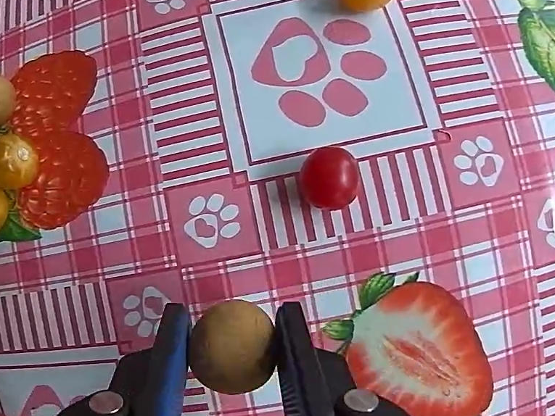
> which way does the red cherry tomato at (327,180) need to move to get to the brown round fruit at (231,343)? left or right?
left
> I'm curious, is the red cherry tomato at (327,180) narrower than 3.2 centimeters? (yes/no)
yes
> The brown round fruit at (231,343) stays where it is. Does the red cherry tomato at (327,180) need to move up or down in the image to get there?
down
